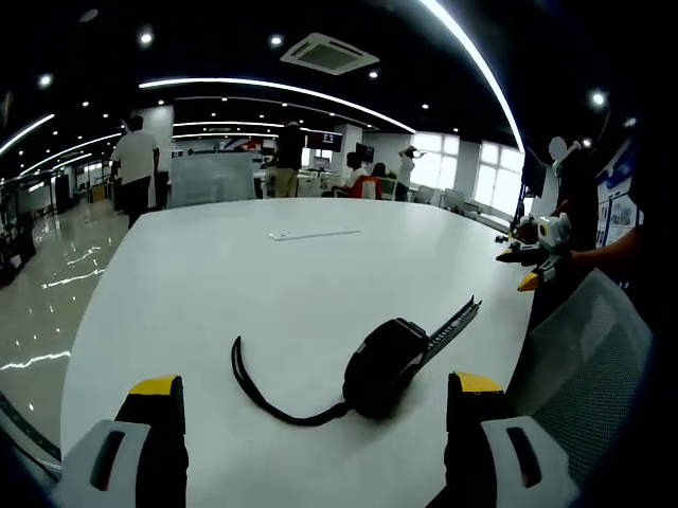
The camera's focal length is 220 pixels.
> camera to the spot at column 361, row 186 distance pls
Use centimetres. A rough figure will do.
Looks like 327 cm.
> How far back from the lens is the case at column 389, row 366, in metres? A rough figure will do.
0.16 m from the camera.
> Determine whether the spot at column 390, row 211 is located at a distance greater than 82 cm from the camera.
yes
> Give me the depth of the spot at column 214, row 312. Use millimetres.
I'd say 293 mm.
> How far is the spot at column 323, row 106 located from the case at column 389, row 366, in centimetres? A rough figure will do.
I get 635 cm.
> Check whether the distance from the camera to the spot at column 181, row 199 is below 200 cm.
yes
